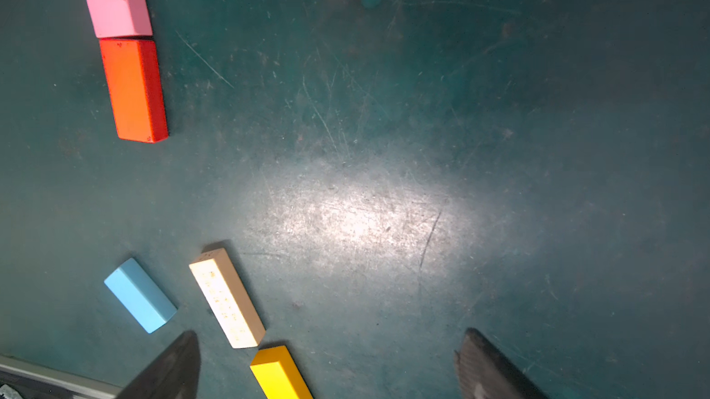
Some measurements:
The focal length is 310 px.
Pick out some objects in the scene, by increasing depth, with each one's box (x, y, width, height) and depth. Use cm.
1. orange block: [100, 38, 68, 105], 18.8 cm
2. beige wooden block: [190, 248, 75, 100], 22.3 cm
3. light blue block: [104, 258, 73, 75], 25.6 cm

